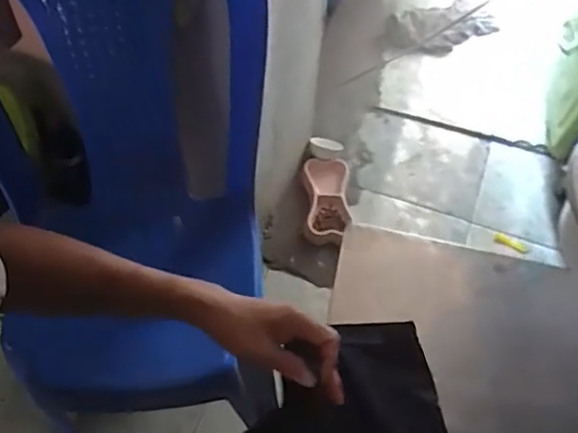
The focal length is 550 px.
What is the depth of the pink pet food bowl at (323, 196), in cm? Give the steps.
Endpoints: (323, 158), (325, 244)
Actual size ≈ 21.1 cm
Apparent size = √((325 - 323)² + (244 - 158)²) = 86 px
Depth = focal length × actual size / apparent size = 550 × 21.1 / 86 = 134.9 cm
